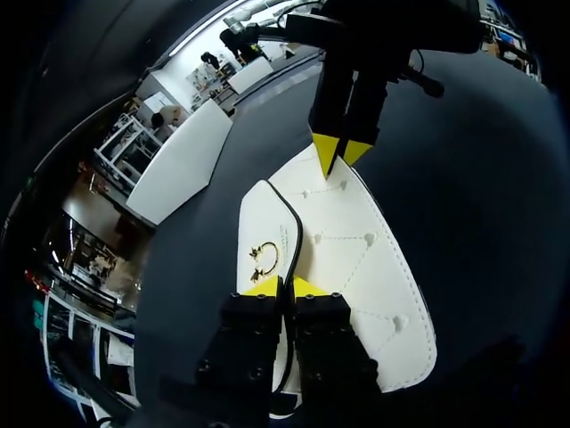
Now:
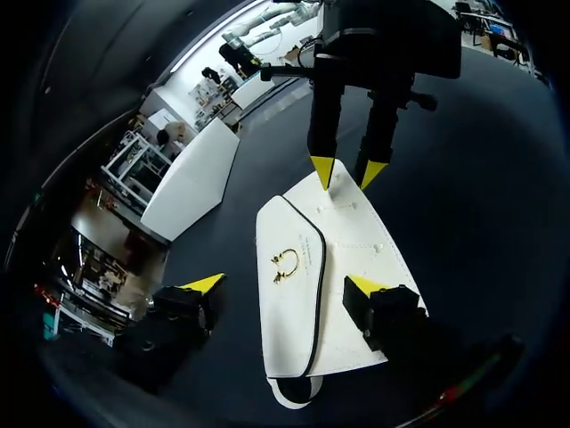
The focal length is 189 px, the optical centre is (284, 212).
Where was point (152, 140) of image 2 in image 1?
[147, 123]
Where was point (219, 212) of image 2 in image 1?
[205, 196]
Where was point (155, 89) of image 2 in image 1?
[152, 72]
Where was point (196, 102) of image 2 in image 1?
[193, 86]
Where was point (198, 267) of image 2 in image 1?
[181, 253]
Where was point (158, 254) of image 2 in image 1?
[148, 239]
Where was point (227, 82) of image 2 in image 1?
[226, 68]
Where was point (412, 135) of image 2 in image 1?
[416, 124]
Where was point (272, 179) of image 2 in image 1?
[263, 163]
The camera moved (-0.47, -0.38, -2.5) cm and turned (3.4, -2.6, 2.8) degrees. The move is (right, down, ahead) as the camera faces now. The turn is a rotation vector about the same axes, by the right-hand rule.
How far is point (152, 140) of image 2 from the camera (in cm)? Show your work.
Same point in image 1: (147, 123)
Lens distortion: too large to triangulate
Estimated depth: about 337.9 cm
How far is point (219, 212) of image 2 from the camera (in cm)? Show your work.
Same point in image 1: (205, 196)
Lens distortion: too large to triangulate
Estimated depth: about 46.1 cm
